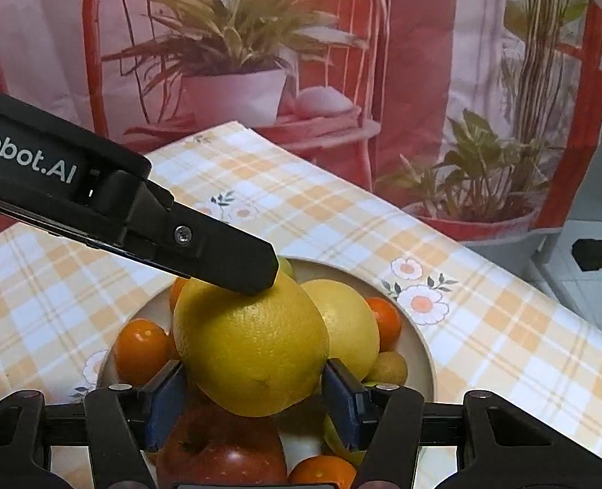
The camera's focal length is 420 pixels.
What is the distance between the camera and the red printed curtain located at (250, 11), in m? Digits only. 0.491
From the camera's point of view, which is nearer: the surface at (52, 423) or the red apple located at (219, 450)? surface at (52, 423)
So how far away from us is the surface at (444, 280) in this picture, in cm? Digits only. 33.1
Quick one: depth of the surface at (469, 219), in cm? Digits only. 79.1
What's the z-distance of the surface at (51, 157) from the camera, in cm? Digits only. 7.0
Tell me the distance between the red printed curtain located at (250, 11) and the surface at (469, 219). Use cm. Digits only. 55.2
